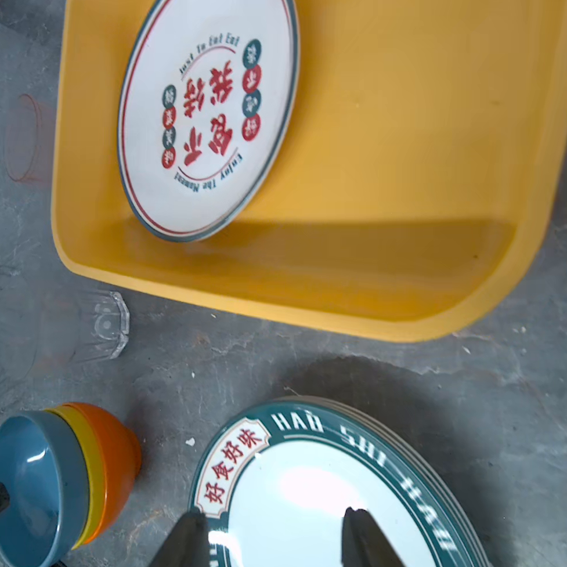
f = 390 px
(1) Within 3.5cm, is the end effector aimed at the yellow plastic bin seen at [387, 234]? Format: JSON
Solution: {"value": false}
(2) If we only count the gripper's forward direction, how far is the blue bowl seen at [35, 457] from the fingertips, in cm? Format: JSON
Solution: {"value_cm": 18.8}
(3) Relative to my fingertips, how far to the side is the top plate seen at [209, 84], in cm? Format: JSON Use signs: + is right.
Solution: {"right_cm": -4.4}
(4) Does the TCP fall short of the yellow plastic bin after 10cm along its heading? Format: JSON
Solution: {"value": true}
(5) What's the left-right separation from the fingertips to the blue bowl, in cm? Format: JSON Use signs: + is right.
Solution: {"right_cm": -20.1}
